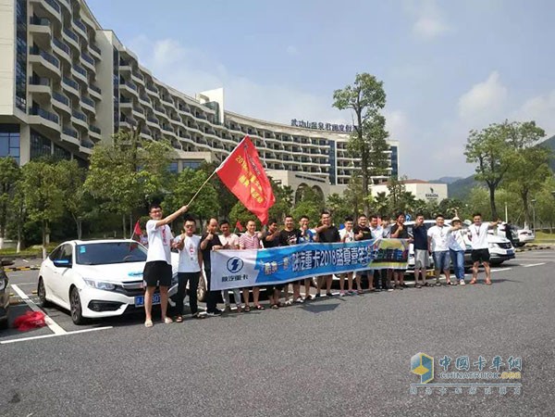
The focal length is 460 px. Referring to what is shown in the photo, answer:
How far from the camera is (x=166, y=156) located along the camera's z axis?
4231 centimetres

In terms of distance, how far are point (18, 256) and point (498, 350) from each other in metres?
32.5

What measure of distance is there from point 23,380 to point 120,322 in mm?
3046

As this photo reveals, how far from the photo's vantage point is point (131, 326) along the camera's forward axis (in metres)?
7.41

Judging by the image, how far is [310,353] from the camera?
551 cm

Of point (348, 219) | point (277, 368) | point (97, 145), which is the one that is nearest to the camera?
point (277, 368)

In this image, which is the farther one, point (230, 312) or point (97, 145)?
point (97, 145)

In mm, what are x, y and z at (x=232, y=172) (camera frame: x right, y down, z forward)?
(-838, -665, 8562)

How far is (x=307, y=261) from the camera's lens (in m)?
9.88

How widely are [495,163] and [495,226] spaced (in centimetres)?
3475

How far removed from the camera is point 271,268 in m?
9.28

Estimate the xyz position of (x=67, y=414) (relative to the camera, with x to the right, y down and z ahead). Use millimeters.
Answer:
(-1758, 1727, 3846)

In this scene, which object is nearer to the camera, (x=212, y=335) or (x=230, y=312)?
(x=212, y=335)

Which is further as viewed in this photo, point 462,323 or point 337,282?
point 337,282

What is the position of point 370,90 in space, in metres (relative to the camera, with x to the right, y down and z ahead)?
(6.69, -8.48, 32.97)

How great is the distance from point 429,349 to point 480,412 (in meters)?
1.81

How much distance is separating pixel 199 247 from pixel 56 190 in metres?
29.8

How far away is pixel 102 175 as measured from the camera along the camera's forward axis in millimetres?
35281

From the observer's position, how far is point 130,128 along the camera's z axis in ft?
198

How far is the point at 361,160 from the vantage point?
117ft

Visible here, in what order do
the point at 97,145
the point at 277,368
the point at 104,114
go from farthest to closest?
the point at 104,114
the point at 97,145
the point at 277,368

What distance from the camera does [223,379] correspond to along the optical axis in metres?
4.62

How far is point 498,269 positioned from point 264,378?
13.3 m
